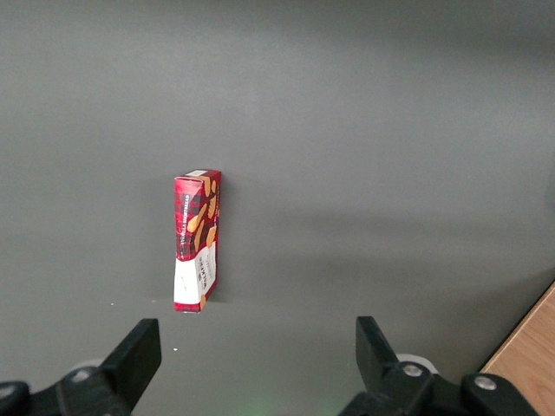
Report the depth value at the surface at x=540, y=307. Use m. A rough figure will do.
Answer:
0.57 metres
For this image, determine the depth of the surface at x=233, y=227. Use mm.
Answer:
560 millimetres
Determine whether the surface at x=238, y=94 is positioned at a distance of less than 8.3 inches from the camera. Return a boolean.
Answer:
False
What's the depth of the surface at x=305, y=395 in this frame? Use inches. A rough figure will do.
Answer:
25 inches
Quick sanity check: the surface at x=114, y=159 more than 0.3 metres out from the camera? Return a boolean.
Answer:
True
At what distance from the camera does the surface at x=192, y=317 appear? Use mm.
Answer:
609 millimetres
